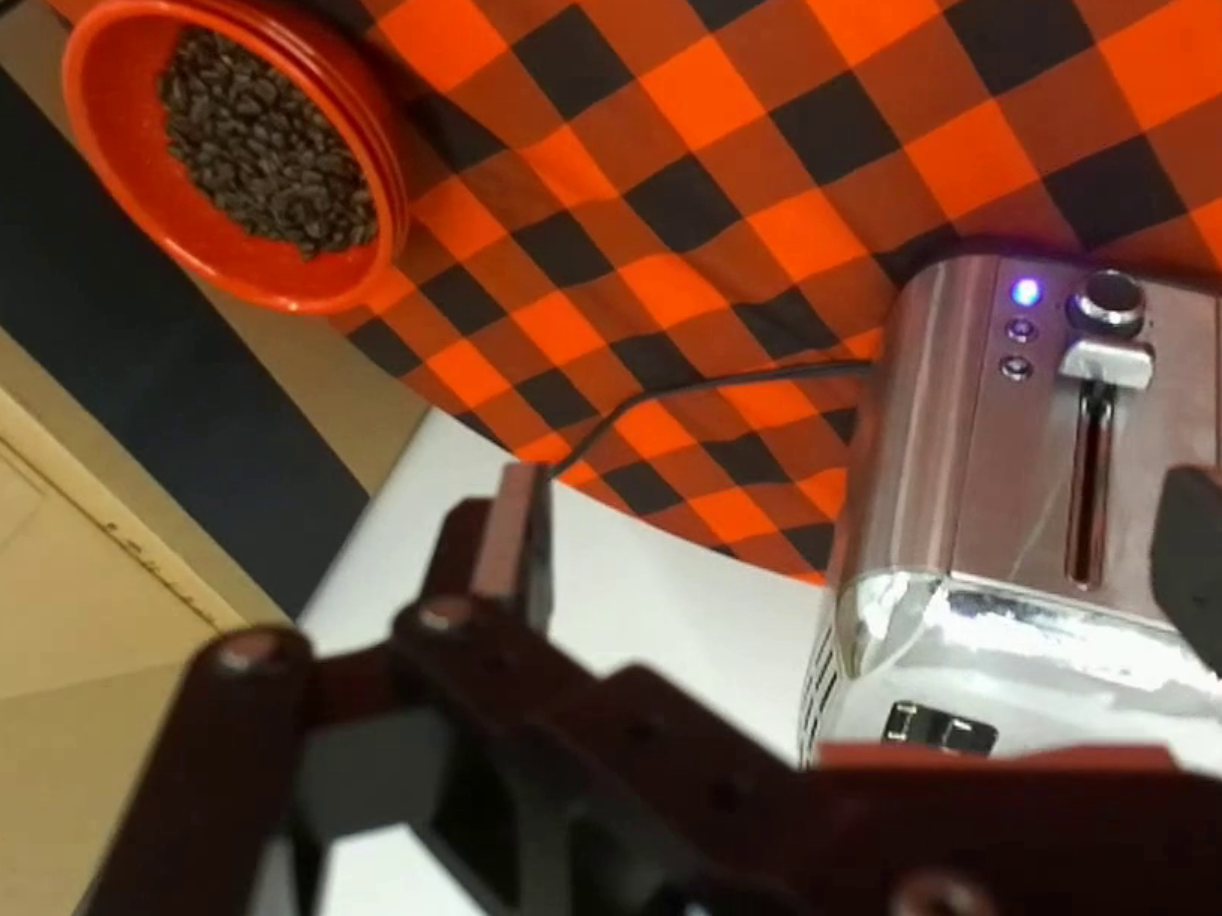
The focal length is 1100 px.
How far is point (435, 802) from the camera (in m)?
0.116
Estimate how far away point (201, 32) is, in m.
0.474
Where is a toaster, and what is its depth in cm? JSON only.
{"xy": [1077, 374], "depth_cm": 38.5}
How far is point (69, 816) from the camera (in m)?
0.836
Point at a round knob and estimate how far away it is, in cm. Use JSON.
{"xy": [1110, 299], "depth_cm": 39.7}
